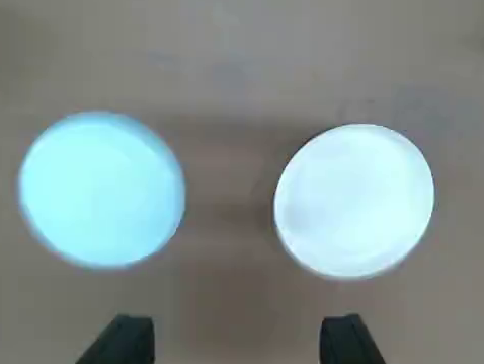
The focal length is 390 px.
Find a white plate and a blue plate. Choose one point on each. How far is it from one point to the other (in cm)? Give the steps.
White plate: at (352, 201), depth ≈ 46.2 cm
Blue plate: at (102, 188), depth ≈ 41.4 cm
Difference across the image ≈ 27.6 cm
Depth difference = 46.2 − 41.4 = 4.8 cm
Distance = √(difference across the image² + depth difference²) = √(27.6² + 4.8²) = 28.0 cm
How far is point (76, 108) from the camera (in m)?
0.417
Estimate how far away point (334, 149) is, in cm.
44.2
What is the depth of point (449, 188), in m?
0.465
